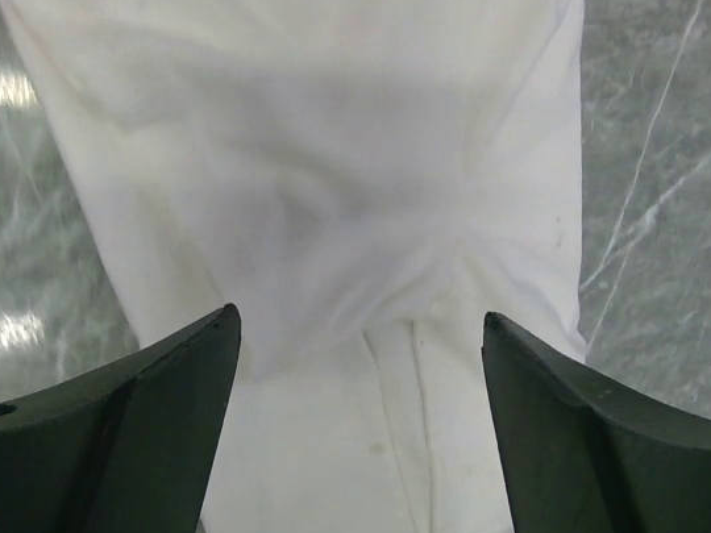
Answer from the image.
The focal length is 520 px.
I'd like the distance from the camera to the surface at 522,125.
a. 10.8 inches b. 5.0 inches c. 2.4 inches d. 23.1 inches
a. 10.8 inches
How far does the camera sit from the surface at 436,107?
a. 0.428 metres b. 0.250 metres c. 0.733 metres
b. 0.250 metres
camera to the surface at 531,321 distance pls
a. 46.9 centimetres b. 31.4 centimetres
b. 31.4 centimetres
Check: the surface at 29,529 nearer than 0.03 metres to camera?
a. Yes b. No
b. No
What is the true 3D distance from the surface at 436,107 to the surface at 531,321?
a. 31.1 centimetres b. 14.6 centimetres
b. 14.6 centimetres
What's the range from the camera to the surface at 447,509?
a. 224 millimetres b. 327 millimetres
b. 327 millimetres
